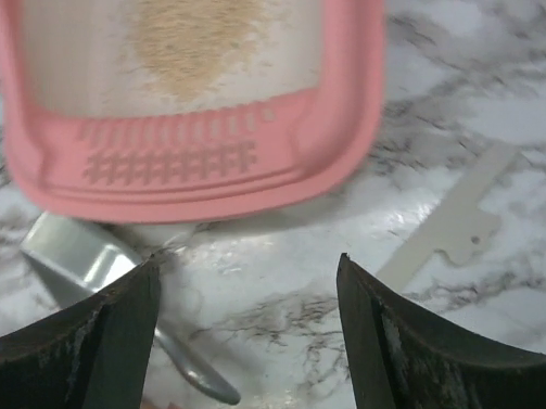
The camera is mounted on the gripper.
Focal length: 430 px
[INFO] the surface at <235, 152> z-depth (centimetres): 27
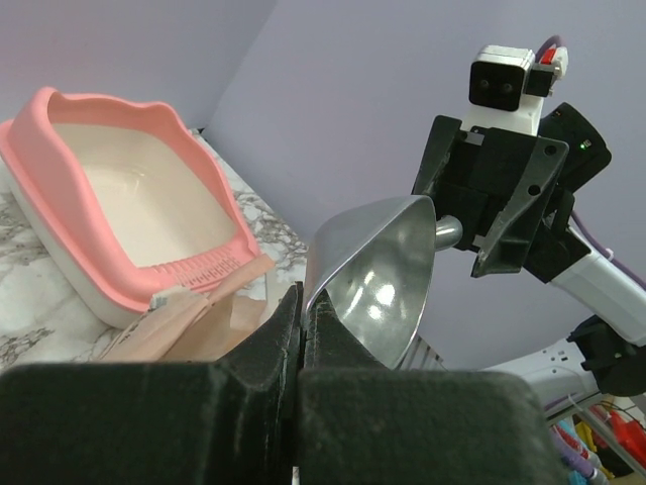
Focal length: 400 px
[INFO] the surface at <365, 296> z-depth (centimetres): 20
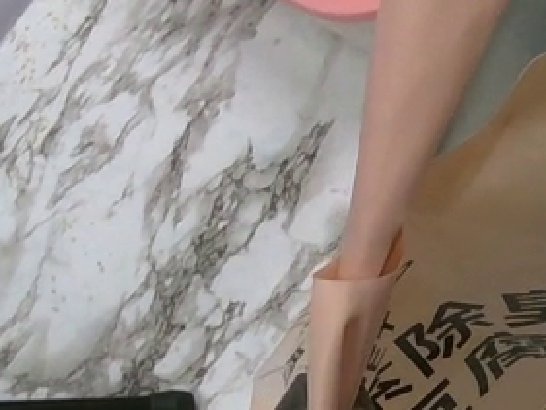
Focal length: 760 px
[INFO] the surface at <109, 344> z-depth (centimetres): 48
